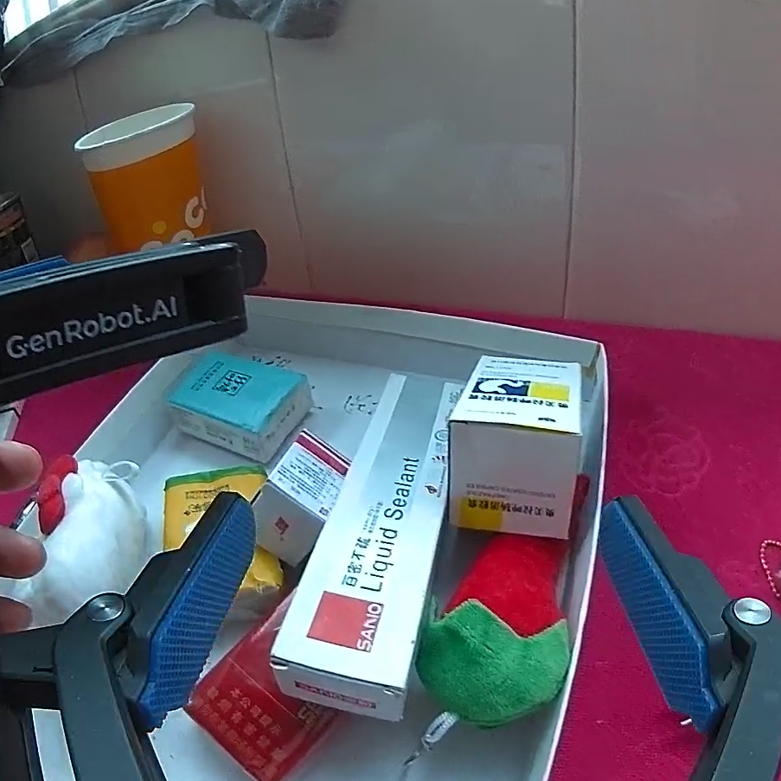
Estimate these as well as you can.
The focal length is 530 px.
Which way the white-yellow medicine box seen at (517,445) moves to reach the red packet, left or right in the image: left.
The depth of the teal tissue pack relative to the red-green plush seen at (502,627), from the camera's perspective: farther.
Since the teal tissue pack won't move, the red-green plush seen at (502,627) must go to the left in the image to meet it.
Carrying the white cardboard tray seen at (572,636) to the long Liquid Sealant box seen at (377,540) means a horizontal move to the left in the frame.
Sliding the teal tissue pack over to the white plush seen at (96,540) would move it in the image in this vertical direction: down.
